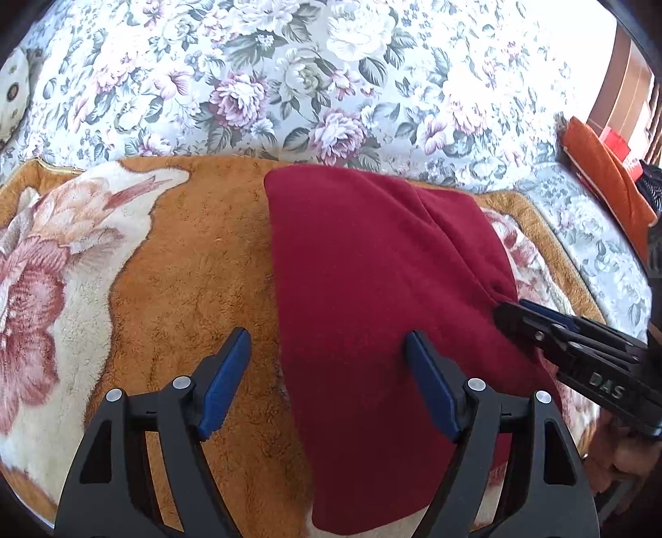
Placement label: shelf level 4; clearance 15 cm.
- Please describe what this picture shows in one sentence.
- A folded dark red cloth lies on a brown floral blanket, with black gripper jaws in the foreground and a light floral fabric behind.
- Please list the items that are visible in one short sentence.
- In view are a folded dark red cloth, a brown floral blanket, a light floral fabric, an orange object and black gripper jaws with blue pads.
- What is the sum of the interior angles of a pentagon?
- The interior angles of a pentagon sum to 540 degrees.
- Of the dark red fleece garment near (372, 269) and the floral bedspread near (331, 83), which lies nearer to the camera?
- the dark red fleece garment
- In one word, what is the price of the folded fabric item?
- Unknown
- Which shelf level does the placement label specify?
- The placement label specifies shelf level 4.
